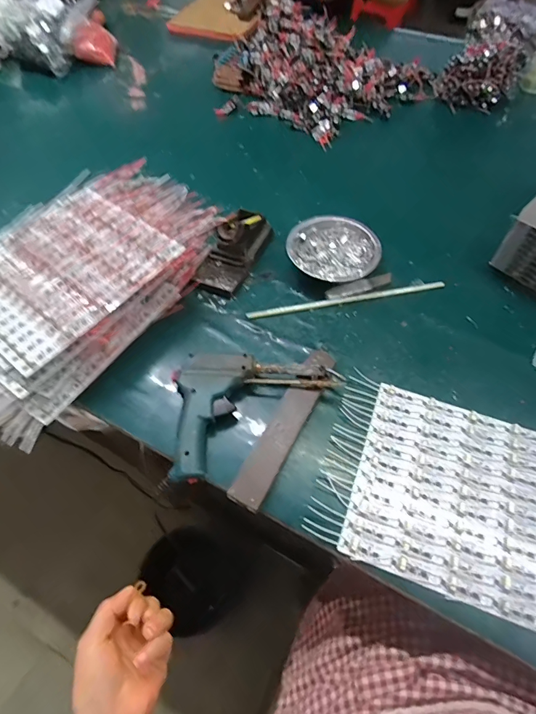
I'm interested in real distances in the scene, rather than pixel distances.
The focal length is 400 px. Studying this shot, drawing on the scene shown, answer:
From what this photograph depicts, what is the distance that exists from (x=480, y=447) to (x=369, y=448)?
0.402ft

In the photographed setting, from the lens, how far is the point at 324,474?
42.5 cm

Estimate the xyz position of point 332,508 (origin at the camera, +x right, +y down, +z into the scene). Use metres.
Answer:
(0.065, 0.153, 0.407)

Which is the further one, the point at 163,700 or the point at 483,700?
the point at 163,700

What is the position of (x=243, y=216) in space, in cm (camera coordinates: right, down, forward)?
(-3.7, -21.5, 61.8)

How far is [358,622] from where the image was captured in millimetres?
455

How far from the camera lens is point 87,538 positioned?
1.095 meters

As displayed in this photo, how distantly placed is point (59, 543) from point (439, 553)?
105.5 cm

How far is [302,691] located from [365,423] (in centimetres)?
30.3

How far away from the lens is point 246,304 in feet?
1.837

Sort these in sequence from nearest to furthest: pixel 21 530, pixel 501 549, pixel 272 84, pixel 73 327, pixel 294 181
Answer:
pixel 501 549
pixel 73 327
pixel 294 181
pixel 272 84
pixel 21 530

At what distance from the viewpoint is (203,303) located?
1.807 feet

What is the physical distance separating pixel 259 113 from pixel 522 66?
0.589 meters

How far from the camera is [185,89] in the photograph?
959 millimetres

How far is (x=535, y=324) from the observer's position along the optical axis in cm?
53.8

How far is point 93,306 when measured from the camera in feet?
1.485

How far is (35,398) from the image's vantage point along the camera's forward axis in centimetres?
44.7

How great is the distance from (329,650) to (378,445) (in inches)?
9.34

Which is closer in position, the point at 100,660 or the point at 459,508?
the point at 100,660

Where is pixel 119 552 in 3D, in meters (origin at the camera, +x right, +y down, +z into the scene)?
(-0.403, 0.530, 1.092)

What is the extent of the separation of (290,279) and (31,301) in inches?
13.16

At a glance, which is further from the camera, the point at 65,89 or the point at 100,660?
the point at 65,89

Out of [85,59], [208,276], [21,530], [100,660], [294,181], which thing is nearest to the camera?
[100,660]
